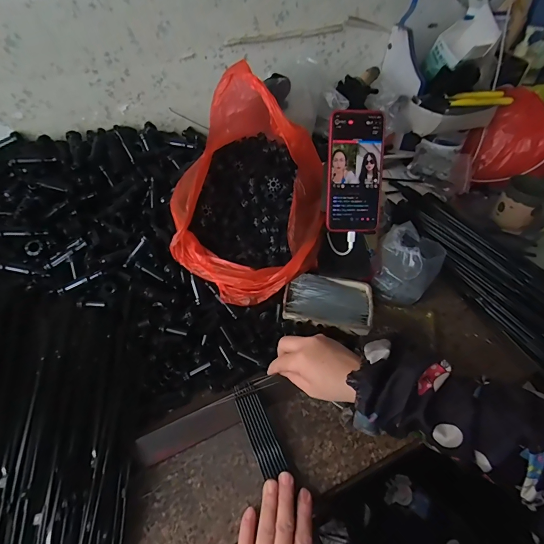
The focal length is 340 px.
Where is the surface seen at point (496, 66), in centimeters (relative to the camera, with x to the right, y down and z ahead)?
(48.6, -44.4, 73.1)

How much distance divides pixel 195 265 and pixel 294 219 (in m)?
0.15

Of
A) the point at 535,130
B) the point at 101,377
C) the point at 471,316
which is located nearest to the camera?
the point at 101,377

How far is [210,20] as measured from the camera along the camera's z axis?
1.931 feet

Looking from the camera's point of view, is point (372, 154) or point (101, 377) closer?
point (101, 377)

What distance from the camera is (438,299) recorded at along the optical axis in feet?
1.80

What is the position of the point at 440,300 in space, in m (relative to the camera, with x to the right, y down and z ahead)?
(0.272, 0.047, 0.547)

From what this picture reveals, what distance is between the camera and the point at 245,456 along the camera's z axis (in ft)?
1.27

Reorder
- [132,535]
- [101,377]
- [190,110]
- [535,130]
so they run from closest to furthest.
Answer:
[132,535], [101,377], [190,110], [535,130]

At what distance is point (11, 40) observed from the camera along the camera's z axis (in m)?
0.50

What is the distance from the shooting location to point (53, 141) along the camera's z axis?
0.59m

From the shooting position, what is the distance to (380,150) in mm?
469

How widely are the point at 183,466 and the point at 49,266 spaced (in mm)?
338

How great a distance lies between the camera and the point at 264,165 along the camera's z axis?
0.54 metres

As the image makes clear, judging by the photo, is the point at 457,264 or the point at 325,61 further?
the point at 325,61

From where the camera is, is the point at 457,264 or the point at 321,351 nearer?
the point at 321,351

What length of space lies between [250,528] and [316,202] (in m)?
0.41

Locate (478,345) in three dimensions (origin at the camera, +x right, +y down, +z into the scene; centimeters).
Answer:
(30.5, 10.8, 49.8)

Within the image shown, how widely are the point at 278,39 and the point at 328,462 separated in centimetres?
72.1

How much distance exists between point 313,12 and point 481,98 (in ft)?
1.29

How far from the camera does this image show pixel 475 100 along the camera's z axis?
2.374 feet

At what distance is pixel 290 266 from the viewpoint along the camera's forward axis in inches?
18.40

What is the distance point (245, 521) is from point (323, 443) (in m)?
0.12
